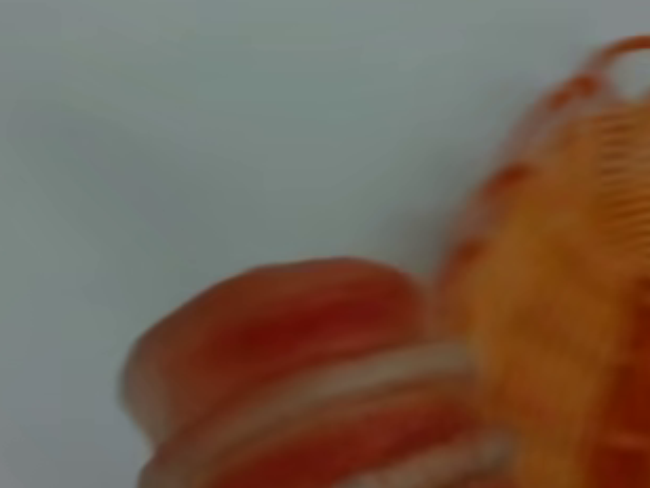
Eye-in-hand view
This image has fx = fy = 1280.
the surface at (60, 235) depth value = 13.3 inches
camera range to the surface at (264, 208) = 14.0 inches
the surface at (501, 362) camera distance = 12.8 inches
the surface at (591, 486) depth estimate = 12.7 inches
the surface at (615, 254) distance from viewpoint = 13.8 inches
